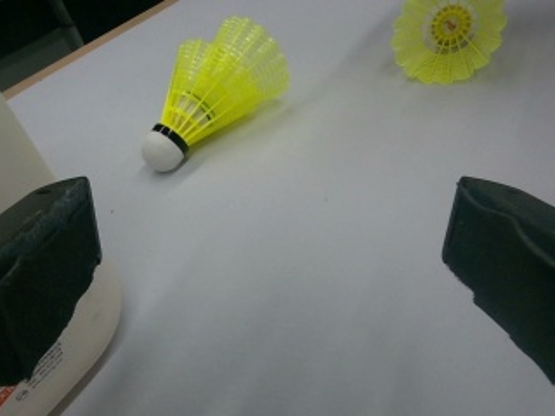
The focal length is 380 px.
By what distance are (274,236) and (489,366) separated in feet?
0.325

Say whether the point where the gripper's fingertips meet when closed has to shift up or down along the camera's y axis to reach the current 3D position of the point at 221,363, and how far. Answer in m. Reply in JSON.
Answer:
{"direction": "down", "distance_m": 0.053}

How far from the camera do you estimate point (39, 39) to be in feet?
4.917

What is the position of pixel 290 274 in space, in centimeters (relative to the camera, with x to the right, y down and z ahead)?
(0.5, 3.0, 16.9)

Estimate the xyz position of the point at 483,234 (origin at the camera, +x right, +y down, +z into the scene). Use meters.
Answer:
(0.041, 0.005, 0.079)

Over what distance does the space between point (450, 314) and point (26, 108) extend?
15.66 inches

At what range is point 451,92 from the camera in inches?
10.31

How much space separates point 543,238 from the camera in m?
0.067

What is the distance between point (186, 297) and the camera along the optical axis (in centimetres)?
16.7

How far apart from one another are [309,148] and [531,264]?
0.578ft

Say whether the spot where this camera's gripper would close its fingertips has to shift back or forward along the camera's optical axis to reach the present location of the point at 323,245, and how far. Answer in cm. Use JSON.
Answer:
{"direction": "forward", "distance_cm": 6.6}

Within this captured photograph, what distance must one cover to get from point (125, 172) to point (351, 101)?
16.5 centimetres

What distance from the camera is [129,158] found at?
25.6 cm

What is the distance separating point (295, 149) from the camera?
238 mm

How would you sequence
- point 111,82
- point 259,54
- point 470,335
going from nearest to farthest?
1. point 470,335
2. point 259,54
3. point 111,82

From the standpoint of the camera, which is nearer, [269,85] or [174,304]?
[174,304]

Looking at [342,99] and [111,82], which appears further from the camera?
[111,82]

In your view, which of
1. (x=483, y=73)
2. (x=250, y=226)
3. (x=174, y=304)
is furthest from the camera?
(x=483, y=73)

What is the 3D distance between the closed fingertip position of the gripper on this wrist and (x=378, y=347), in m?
0.064

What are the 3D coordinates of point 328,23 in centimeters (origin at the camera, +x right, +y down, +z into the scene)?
(5.1, -18.8, 38.7)

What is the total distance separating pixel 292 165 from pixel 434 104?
0.346 ft

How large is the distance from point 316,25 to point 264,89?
0.175 m

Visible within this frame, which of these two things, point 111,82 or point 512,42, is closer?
point 512,42

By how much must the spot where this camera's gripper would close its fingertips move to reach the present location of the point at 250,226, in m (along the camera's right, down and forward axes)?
(-0.015, 0.003, 0.081)

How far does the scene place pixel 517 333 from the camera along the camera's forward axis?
7.4cm

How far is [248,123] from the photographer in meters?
0.268

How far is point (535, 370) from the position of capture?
0.427 ft
